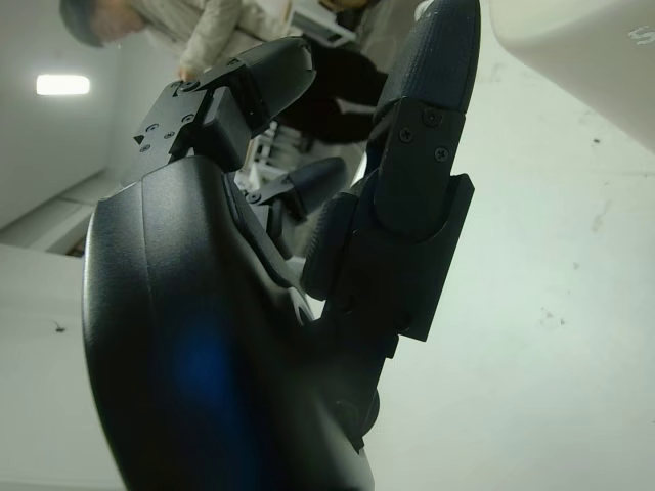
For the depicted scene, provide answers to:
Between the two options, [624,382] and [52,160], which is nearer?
[624,382]

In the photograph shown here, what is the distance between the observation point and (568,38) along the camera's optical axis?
0.298 ft

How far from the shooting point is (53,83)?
241.9 centimetres

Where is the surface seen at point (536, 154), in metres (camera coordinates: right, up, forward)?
(0.176, 0.067, 0.245)

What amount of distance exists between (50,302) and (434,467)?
224.5 cm

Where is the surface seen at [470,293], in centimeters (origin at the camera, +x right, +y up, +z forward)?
(13.5, -4.9, 27.1)

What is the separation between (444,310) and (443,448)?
11.6 cm

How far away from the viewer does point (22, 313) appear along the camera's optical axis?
1.593m

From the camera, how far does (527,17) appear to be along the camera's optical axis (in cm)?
10.1

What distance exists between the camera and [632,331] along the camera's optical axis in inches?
6.48

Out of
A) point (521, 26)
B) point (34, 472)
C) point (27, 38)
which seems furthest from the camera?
point (27, 38)

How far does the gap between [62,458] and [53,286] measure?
1.060 m

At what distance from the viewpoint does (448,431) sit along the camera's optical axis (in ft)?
0.841

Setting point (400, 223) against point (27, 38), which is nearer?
point (400, 223)

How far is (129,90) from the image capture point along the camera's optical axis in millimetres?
3186

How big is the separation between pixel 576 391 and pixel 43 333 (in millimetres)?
2162

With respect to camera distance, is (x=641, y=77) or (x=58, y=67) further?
(x=58, y=67)

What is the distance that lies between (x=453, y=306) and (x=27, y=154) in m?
3.280

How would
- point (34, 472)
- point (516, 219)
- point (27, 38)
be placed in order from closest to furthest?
point (516, 219), point (34, 472), point (27, 38)

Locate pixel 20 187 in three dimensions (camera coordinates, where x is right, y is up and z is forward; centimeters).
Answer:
(-238.3, 39.9, 238.2)

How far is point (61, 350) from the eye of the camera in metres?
1.559

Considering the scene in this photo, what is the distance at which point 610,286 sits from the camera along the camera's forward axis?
0.590ft

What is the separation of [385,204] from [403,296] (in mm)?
22
